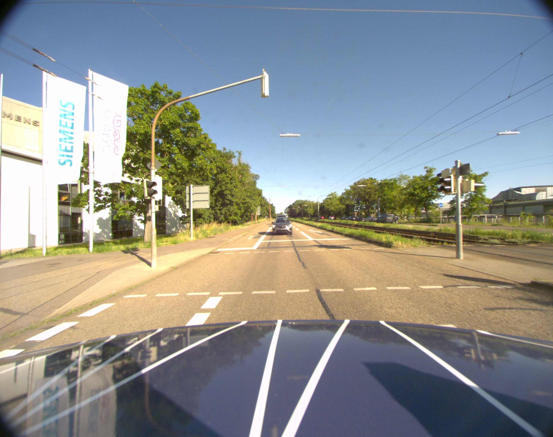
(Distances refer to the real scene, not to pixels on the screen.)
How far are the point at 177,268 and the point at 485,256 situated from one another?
11.3m

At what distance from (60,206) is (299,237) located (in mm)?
23515

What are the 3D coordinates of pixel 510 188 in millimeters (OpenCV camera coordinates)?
(57719, -7405, 48103)

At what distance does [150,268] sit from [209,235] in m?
11.3

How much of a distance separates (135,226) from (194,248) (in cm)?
2427

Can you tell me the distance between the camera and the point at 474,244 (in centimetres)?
1057

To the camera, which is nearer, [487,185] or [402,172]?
[487,185]

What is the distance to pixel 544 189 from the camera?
44.7 m

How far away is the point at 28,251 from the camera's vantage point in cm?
1458

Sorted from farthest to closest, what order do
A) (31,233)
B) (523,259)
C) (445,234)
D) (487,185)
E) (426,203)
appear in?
(426,203), (487,185), (31,233), (445,234), (523,259)

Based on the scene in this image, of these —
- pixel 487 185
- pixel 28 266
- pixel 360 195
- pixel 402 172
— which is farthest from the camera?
pixel 360 195

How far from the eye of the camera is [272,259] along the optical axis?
815 centimetres

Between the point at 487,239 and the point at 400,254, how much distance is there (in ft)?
27.0

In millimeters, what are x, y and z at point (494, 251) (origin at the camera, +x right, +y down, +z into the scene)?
(8938, 1374, 7978)

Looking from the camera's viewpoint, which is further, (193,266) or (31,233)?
(31,233)

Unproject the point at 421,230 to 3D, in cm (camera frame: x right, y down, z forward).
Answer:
(1353, 113, 1825)

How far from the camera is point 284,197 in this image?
68780 mm

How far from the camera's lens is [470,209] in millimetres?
30314

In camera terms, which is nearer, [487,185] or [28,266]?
[28,266]

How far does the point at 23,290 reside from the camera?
16.9 ft

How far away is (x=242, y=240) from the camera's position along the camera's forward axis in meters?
16.0

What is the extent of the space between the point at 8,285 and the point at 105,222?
23759 mm

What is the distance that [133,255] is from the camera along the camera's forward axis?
9.89 m
